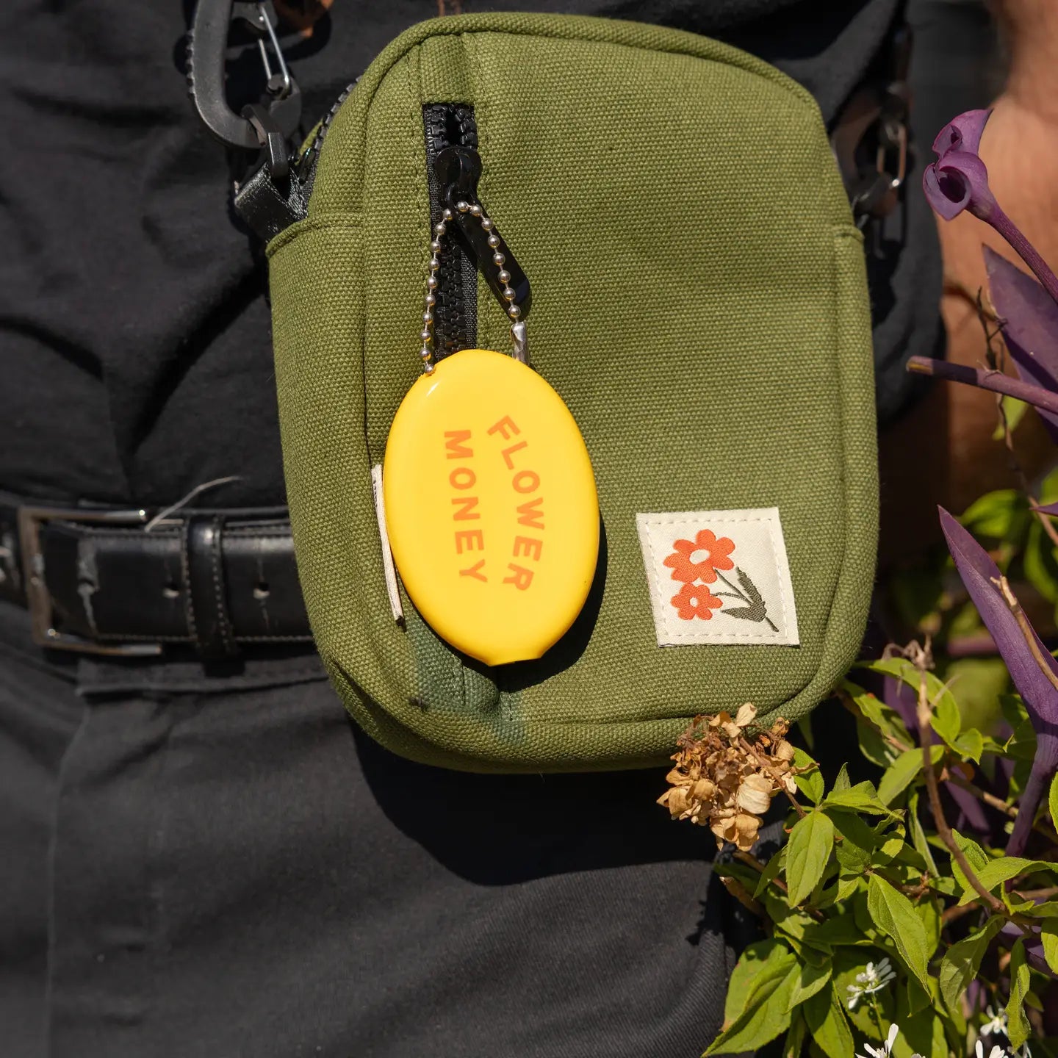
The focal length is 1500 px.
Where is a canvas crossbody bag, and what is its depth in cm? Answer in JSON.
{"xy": [634, 358], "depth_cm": 38.7}
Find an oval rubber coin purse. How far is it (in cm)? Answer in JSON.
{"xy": [491, 506], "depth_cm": 36.7}
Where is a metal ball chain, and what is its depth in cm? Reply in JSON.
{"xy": [434, 278], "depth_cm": 36.4}
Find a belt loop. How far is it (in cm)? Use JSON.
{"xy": [207, 587], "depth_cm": 41.2}
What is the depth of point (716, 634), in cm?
38.3
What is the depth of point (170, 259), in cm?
41.1
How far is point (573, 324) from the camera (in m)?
0.38
